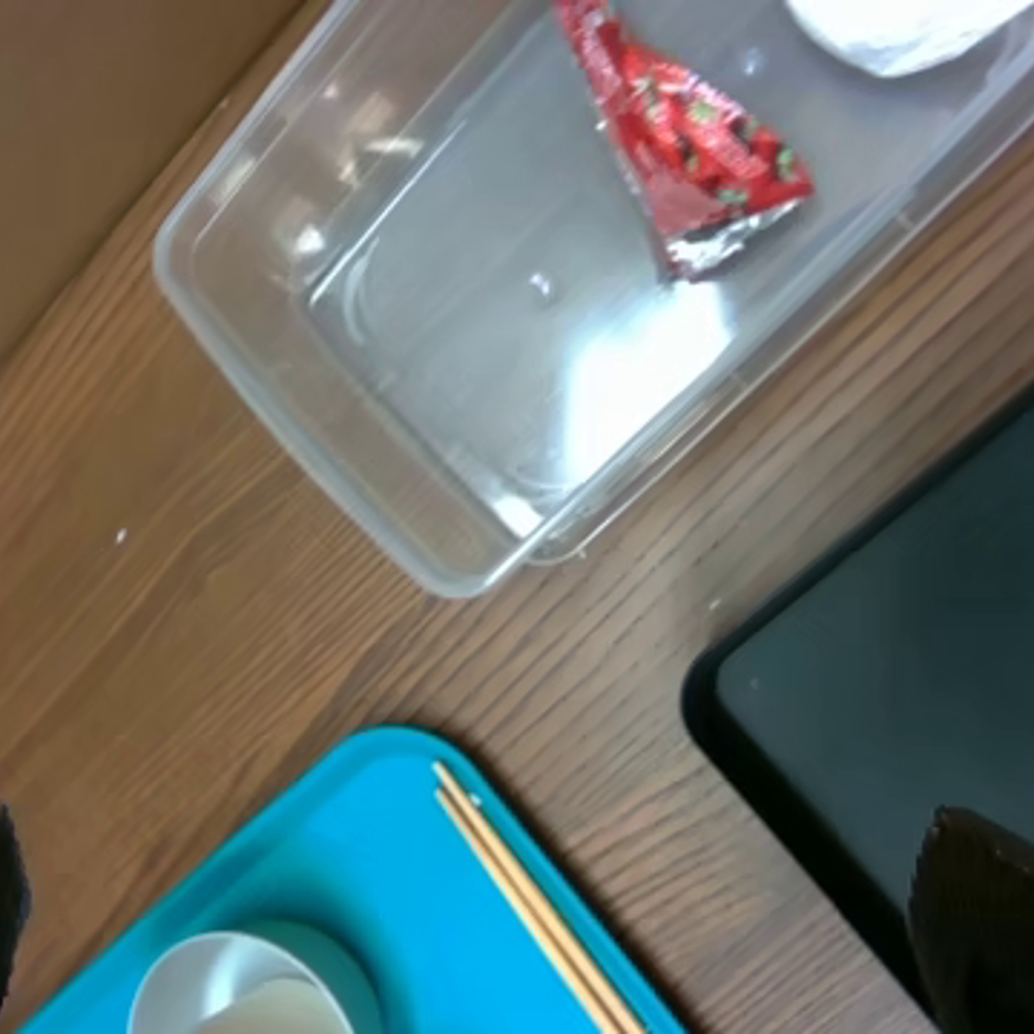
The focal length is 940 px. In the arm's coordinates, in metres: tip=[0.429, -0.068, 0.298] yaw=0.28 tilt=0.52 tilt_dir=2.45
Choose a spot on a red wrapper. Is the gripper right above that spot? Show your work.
Red wrapper: at (716, 173)
Spot straight below the gripper: (694, 591)
Gap right in the picture ≈ 0.010 m
Gap up in the picture ≈ 0.165 m
Picture right, in the arm's axes = (cos(yaw), sin(yaw)) = (cos(0.28), sin(0.28)) = (0.961, 0.276)
Picture up, in the arm's axes = (-sin(yaw), cos(yaw)) = (-0.276, 0.961)
Move = gap right × picture right + gap up × picture up = 0.010 × (0.961, 0.276) + 0.165 × (-0.276, 0.961) = (-0.036, 0.161) m
Goal = tip + move = (0.429, -0.068) + (-0.036, 0.161) = (0.393, 0.093) m
Distance to move = √((-0.036)² + 0.161²) = 0.165 m
Lined up (within 0.02 m)? 0.165 ≥ 0.02, so no
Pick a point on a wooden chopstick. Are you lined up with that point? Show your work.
Wooden chopstick: at (564, 949)
Spot straight below the gripper: (694, 591)
Gap right in the picture ≈ -0.053 m
Gap up in the picture ≈ -0.156 m
Picture right, in the arm's axes = (cos(yaw), sin(yaw)) = (cos(0.28), sin(0.28)) = (0.961, 0.276)
Picture up, in the arm's axes = (-sin(yaw), cos(yaw)) = (-0.276, 0.961)
Move = gap right × picture right + gap up × picture up = -0.053 × (0.961, 0.276) + (-0.156) × (-0.276, 0.961) = (-0.008, -0.165) m
Goal = tip + move = (0.429, -0.068) + (-0.008, -0.165) = (0.421, -0.233) m
Distance to move = √((-0.008)² + (-0.165)²) = 0.165 m
Lined up (within 0.02 m)? 0.165 ≥ 0.02, so no
